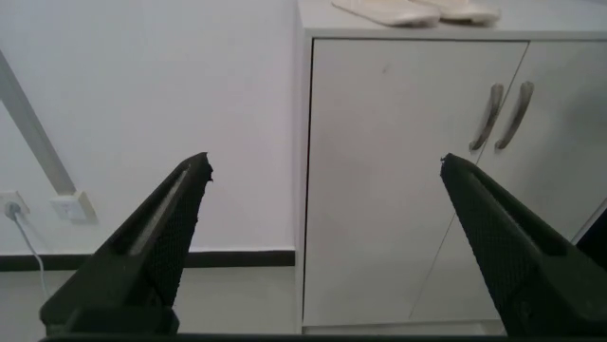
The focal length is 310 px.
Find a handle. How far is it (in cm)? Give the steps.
Position in the image: (527, 85)
Edges: (501, 149), (530, 82)
Size in pixels = sqrt((530 - 501)^2 + (149 - 82)^2) = 73 px
Real size ≈ 10.2 cm
Depth = focal length * real size / size in pixels = 310 * 10.2 / 73 = 43.3 cm
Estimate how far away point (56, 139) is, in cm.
75.2
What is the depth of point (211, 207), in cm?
90.4
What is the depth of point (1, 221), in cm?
89.0
